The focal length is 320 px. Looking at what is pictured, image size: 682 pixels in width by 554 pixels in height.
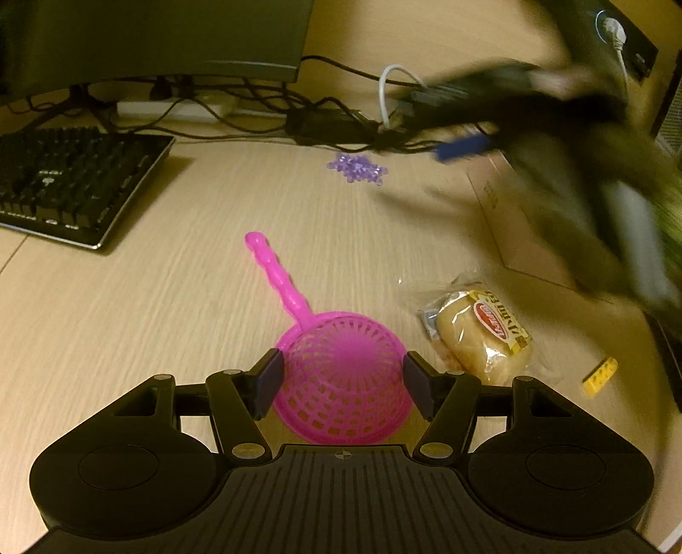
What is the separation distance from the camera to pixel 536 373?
208 millimetres

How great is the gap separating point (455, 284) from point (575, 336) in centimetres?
14.0

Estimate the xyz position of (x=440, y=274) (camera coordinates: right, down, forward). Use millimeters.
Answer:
(84, -10, 256)

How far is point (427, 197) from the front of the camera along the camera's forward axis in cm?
33.6

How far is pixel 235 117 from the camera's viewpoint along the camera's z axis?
1.244 feet

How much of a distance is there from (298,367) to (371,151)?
0.321m

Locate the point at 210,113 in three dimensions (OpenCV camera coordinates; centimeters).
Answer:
(-16.7, -22.4, 35.0)

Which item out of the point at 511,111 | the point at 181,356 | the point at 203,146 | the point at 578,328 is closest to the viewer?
the point at 511,111

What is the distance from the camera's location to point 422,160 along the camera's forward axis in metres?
0.403

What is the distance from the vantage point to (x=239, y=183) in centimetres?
28.4

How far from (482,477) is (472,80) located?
155 millimetres

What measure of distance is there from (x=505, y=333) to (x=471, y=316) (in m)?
0.025

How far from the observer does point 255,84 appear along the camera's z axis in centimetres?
37.3

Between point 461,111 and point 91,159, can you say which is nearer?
point 461,111

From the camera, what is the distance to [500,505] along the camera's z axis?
4.3cm

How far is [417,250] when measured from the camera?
0.271 metres

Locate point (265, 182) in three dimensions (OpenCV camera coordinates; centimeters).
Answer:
(-7.1, -10.0, 29.2)

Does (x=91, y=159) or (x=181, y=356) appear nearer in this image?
(x=181, y=356)

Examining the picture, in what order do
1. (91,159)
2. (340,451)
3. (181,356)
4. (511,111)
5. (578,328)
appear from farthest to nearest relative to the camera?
(578,328), (91,159), (181,356), (511,111), (340,451)

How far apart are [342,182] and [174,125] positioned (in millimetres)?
247

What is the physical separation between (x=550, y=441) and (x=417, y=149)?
0.435 m

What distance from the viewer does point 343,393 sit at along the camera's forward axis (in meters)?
0.145
